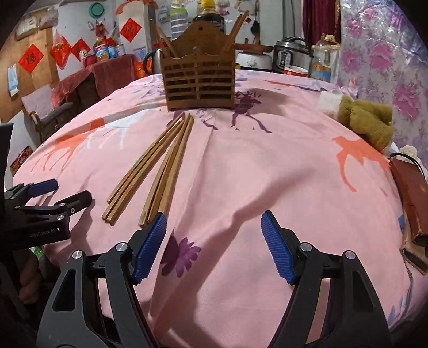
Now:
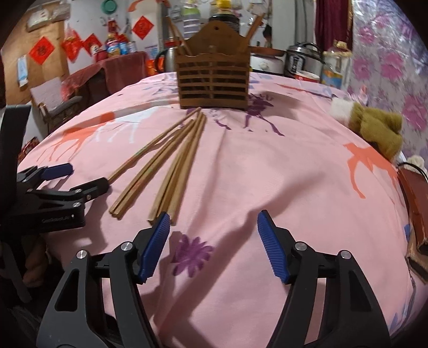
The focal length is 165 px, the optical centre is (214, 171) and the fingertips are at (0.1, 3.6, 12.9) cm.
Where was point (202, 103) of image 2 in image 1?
[189, 104]
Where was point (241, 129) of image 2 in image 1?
[228, 129]
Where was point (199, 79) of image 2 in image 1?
[185, 81]
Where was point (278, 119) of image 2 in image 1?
[265, 116]
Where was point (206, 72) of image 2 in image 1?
[191, 74]
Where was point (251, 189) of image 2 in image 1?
[238, 188]
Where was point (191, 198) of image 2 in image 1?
[179, 200]
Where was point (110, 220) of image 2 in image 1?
[103, 227]
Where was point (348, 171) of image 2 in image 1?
[337, 165]
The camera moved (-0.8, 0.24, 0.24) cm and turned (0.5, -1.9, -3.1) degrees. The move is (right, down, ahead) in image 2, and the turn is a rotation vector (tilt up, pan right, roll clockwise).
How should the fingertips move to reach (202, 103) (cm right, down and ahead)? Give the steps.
Same point in image 1: (189, 104)
Lens distortion: small
Corrected for the turn = (189, 104) rotated by (-0.5, 1.9, 3.1) degrees = (198, 105)
Shift in x = 198 - 202 = -4 px, too small to triangulate
Depth by eye ≈ 31.3 cm
Right of the camera ≈ -2.4 cm
Down from the camera ≈ -13.8 cm
From the fingertips = (right, down, depth) - fingertips = (-2.4, -13.8, 31.3) - (0.1, 3.6, 12.9) = (-2.5, -17.4, 18.4) cm
Would the fingertips close on that exact spot? no
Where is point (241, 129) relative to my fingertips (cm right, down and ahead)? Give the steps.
Same point in image 1: (228, 129)
Lens distortion: small
Corrected for the turn = (228, 129) rotated by (-0.5, 1.9, 3.1) degrees = (236, 131)
Shift in x = 236 - 241 = -5 px, too small to triangulate
Depth by eye ≈ 24.4 cm
Right of the camera ≈ 4.2 cm
Down from the camera ≈ -6.3 cm
From the fingertips = (right, down, depth) - fingertips = (4.2, -6.3, 24.4) - (0.1, 3.6, 12.9) = (4.1, -9.9, 11.5) cm
Would the fingertips close on that exact spot? no
